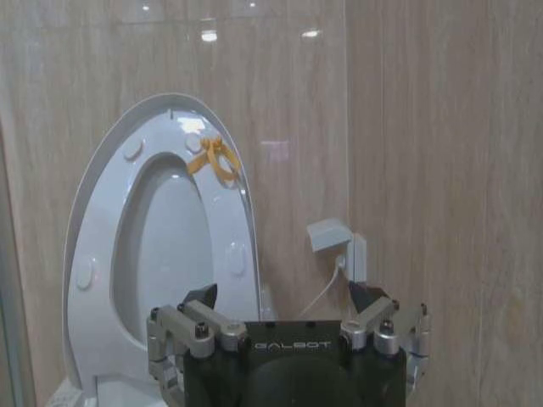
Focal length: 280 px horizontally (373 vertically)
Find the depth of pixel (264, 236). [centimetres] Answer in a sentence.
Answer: Looking through the camera, pixel (264, 236) is about 89.3 centimetres away.
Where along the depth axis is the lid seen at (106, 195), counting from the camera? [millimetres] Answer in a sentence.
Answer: In camera coordinates, the lid seen at (106, 195) has a depth of 565 millimetres.
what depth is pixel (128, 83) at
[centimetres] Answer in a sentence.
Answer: Relative to the camera, pixel (128, 83) sits at a depth of 83.3 centimetres.
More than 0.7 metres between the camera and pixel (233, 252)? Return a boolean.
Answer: False
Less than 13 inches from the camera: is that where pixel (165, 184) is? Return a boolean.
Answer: False
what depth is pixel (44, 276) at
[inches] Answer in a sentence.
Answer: Seen from the camera, pixel (44, 276) lies at a depth of 33.9 inches.
